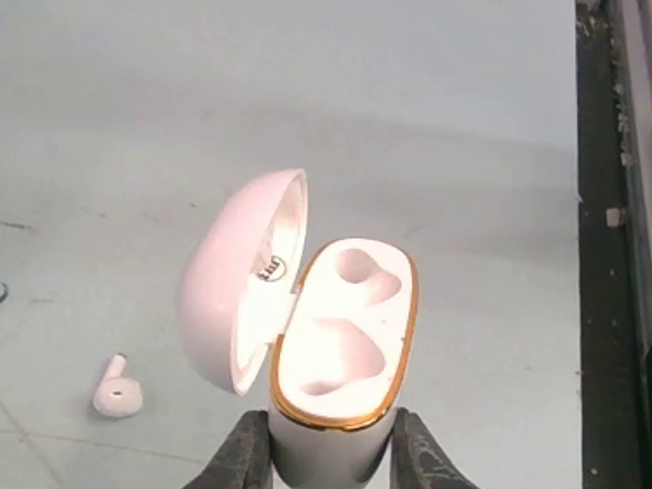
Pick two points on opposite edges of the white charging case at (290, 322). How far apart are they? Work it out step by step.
Real size ≈ 4.2 cm
Edges: (197, 247), (394, 407)
Size in the image = √((394 − 197)² + (407 − 247)²) = 254 px
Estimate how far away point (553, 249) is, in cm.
35.5
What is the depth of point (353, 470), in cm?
12.7
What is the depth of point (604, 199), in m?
0.395
